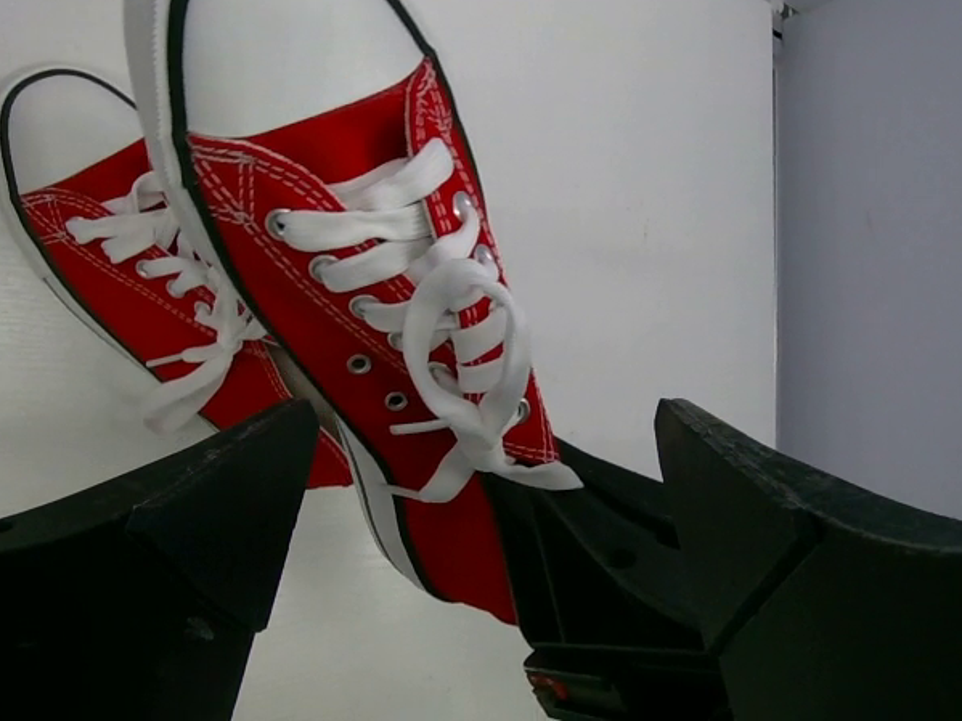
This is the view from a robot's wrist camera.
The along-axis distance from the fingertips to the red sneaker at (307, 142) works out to 5.3 cm.
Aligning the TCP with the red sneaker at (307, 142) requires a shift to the left.
